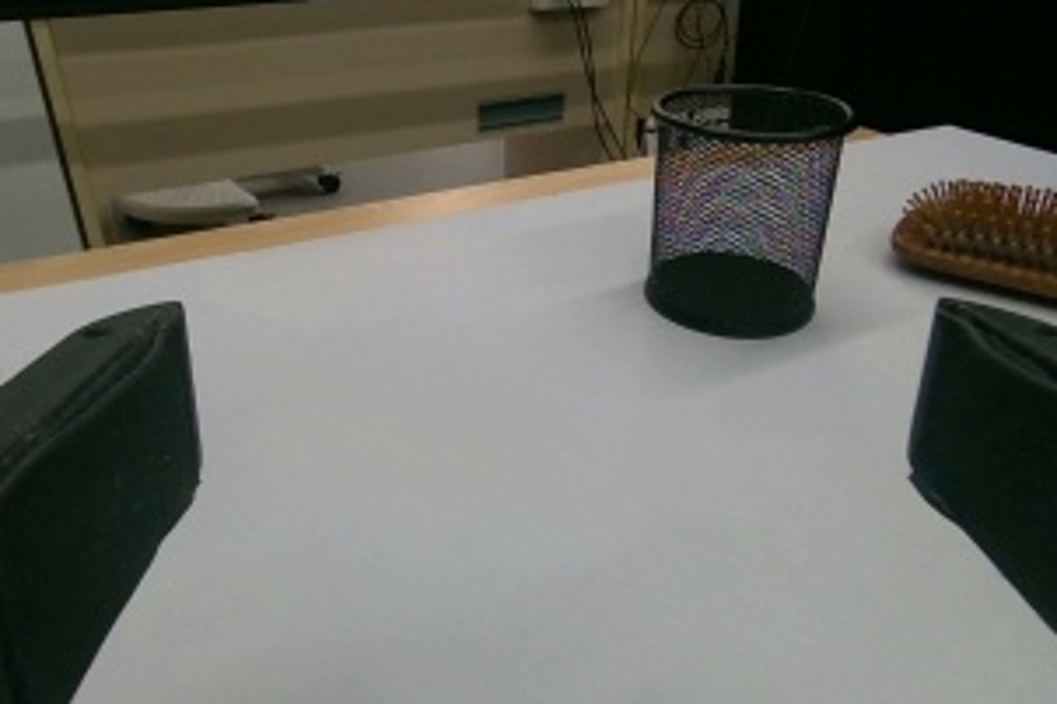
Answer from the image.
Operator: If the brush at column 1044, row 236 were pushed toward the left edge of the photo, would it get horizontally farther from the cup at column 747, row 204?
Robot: no
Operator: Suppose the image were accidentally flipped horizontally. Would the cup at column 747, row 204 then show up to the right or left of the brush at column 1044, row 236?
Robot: right
